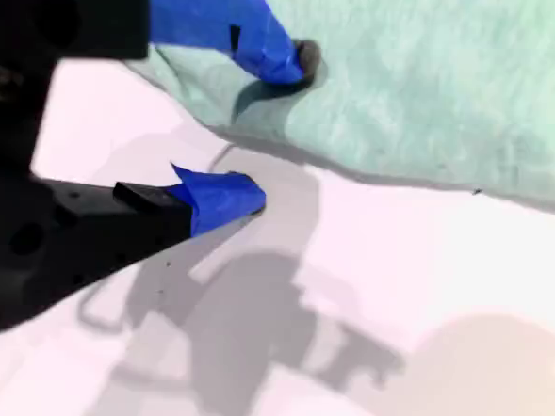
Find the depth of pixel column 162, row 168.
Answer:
About 14.7 cm from the camera.
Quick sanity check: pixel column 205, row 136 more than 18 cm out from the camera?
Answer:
No
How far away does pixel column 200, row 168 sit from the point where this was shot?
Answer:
Depth: 13.9 cm.
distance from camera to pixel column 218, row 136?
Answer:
Its depth is about 13.9 cm.
